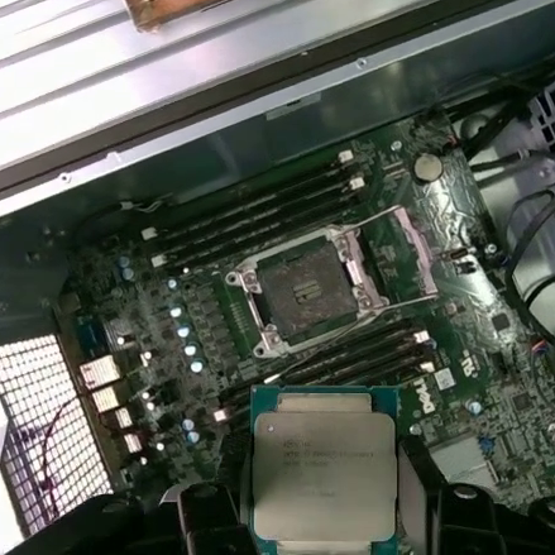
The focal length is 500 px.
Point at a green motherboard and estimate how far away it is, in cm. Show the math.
Pixel: (345, 267)
Edge pixels: (123, 428), (504, 303)
Size in pixels = sqrt((504 - 123)^2 + (428 - 303)^2) = 401 px
Actual size ≈ 28.2 cm
Depth = focal length * actual size / size in pixels = 500 * 28.2 / 401 = 35.2 cm
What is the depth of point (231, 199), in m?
0.363
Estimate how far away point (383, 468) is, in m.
0.149
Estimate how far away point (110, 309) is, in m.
0.361
